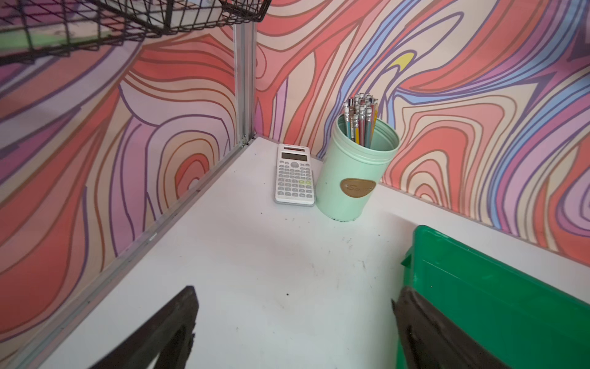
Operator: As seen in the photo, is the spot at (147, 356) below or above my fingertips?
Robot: below
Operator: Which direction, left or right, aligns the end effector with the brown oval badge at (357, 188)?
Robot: right
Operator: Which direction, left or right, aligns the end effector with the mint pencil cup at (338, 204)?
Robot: right
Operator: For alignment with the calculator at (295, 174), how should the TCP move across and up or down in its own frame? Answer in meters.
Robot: 0.001 meters left and 0.096 meters down
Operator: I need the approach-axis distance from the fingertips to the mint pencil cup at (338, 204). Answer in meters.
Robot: approx. 0.246 meters
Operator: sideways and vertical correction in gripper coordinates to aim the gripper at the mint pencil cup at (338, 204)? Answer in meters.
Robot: 0.076 meters right and 0.110 meters down
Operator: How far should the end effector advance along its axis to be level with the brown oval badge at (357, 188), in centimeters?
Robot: approx. 23.0 centimeters
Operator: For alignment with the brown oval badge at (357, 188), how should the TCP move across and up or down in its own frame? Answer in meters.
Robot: 0.100 meters right and 0.072 meters down
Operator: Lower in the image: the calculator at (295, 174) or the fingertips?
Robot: the fingertips
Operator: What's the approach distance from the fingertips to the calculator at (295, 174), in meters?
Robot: approx. 0.331 meters
